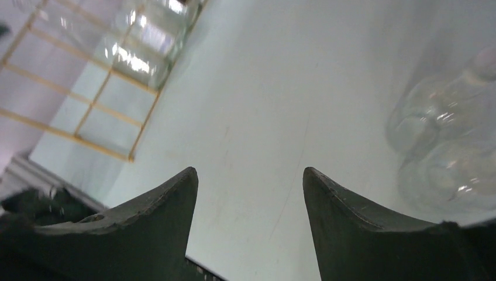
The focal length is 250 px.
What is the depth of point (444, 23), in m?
0.499
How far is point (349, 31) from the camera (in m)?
0.545
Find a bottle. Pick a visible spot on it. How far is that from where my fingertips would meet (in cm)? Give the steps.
Where the fingertips would meet: at (248, 171), depth ≈ 14.9 cm
Bottle: at (441, 110), depth ≈ 32.1 cm
Ahead = object depth − fingertip depth = 32.1 − 14.9 = 17.2 cm
Right of the fingertips ≈ 24.8 cm
Down from the fingertips ≈ -5.7 cm
Distance = √(ahead² + right² + down²) = √(17.2² + 24.8² + (-5.7)²) = 30.7 cm
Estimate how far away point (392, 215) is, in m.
0.077
